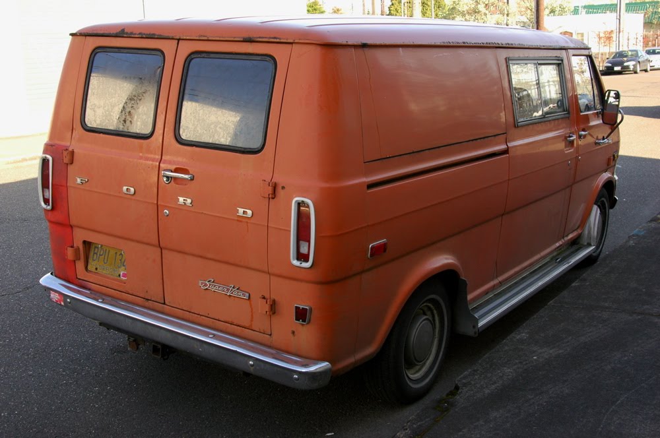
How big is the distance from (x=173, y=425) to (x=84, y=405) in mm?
619

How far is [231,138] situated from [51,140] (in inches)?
55.5

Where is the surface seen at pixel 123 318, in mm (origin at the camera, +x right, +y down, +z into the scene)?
(-1176, 570, 4008)

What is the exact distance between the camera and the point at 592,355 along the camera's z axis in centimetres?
483

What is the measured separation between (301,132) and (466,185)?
1.36m

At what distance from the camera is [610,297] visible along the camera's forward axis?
19.7 ft

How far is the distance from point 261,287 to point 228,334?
374mm

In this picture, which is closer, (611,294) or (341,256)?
(341,256)

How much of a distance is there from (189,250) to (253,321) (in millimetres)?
536

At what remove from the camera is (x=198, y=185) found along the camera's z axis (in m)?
3.75

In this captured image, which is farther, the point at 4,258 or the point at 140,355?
the point at 4,258

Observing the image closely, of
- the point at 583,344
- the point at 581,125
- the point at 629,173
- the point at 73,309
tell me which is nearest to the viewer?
the point at 73,309

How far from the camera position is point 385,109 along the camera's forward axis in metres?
3.68

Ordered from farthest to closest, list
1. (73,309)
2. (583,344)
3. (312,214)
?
(583,344)
(73,309)
(312,214)

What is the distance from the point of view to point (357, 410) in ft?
13.8

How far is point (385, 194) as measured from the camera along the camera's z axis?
3654 mm

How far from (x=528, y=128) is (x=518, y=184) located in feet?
1.48

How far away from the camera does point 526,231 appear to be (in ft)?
17.4

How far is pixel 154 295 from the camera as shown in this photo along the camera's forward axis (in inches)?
161

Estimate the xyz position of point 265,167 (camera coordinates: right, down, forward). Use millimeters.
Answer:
(-322, -259, 3516)

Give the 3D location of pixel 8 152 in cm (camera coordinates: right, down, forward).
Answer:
(-662, -136, 1445)

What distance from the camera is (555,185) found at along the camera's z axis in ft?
18.3

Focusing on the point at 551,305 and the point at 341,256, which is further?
the point at 551,305
